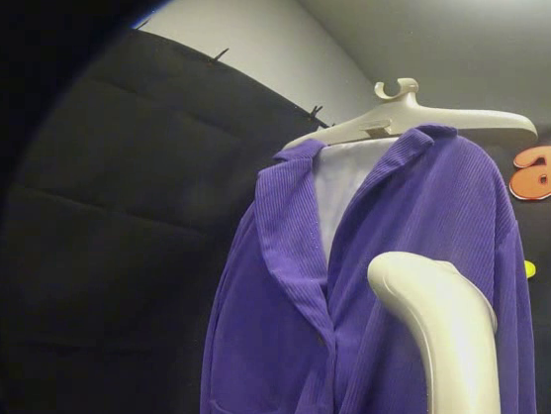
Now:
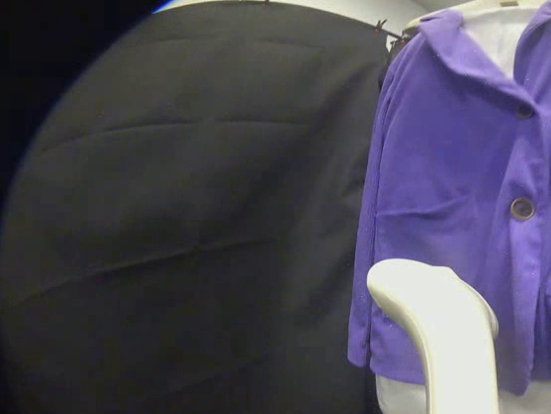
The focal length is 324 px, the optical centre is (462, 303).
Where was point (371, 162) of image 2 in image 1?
[209, 342]
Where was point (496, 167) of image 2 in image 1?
[295, 392]
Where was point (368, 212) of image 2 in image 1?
[204, 396]
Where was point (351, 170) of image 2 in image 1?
hidden
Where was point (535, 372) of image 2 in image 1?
out of view
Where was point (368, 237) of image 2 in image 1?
out of view
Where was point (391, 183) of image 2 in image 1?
[219, 374]
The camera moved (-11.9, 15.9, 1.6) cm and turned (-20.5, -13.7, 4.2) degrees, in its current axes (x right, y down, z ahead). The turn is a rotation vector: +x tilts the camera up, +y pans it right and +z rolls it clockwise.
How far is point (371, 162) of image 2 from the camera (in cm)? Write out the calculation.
In image 1: (209, 342)
Lens distortion: too large to triangulate
Depth: about 37.6 cm
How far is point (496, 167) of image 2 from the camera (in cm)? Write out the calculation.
In image 1: (295, 392)
Lens distortion: too large to triangulate
Depth: about 30.5 cm
